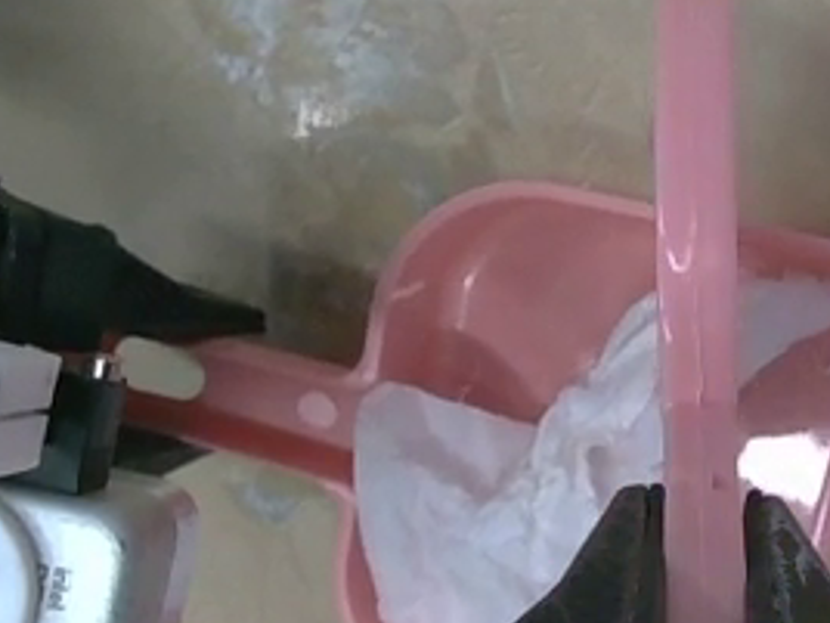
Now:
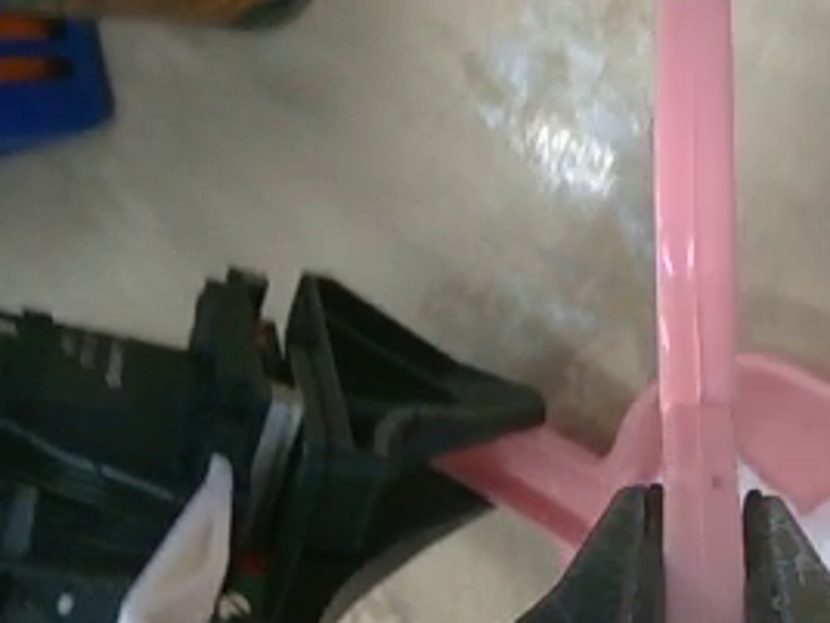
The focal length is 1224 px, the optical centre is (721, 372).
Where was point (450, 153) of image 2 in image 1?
[184, 116]
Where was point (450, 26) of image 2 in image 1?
out of view
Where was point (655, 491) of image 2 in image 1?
on the gripper
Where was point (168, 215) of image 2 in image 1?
out of view
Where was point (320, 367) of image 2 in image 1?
moved
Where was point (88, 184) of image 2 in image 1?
out of view
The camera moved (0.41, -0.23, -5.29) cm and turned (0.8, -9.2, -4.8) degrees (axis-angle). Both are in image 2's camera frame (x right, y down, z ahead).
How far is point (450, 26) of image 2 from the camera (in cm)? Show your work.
Match in image 1: out of view, so can't triangulate
Estimated depth: about 38.9 cm
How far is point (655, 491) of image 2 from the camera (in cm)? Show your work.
Match in image 1: it moves with the camera, so can't triangulate
Estimated depth: about 14.4 cm
